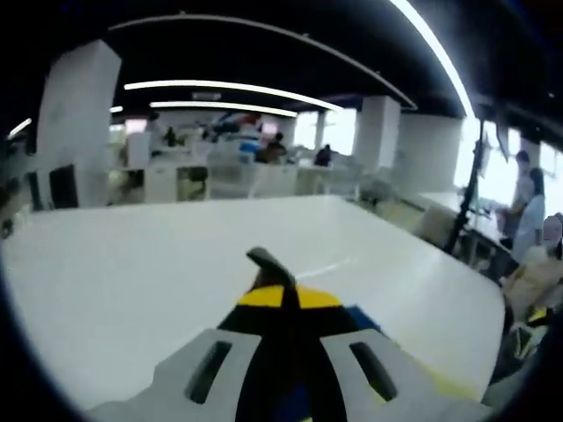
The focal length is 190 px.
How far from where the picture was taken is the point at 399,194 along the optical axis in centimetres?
440.1

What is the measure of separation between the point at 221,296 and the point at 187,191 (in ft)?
7.937

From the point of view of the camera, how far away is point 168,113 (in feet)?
16.162

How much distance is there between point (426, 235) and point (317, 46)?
311.8 cm

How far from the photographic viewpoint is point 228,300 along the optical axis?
0.351m

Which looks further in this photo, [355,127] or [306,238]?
[355,127]

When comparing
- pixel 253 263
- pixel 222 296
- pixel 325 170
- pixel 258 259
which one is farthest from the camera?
pixel 325 170

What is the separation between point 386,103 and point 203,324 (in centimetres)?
468.0

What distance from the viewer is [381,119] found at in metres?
3.430

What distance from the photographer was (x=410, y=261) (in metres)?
0.526

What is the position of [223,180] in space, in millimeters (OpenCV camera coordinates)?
(-568, -299, 1781)

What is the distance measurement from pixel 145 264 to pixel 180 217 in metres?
0.306

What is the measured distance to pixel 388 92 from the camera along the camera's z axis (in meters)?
3.269

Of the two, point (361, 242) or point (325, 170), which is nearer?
point (361, 242)

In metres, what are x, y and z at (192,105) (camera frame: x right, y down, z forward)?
(-3.030, -3.512, 5.138)

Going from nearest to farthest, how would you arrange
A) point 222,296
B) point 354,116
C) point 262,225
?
point 222,296 < point 262,225 < point 354,116

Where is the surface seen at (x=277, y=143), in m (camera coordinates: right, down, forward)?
(-0.112, -1.616, 4.302)

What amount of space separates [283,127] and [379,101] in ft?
11.749

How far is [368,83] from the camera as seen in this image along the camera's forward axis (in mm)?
3433

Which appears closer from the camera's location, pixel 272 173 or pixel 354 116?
pixel 272 173

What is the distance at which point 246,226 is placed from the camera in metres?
0.678

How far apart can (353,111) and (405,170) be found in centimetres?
237.8

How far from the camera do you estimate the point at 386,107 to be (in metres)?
3.297
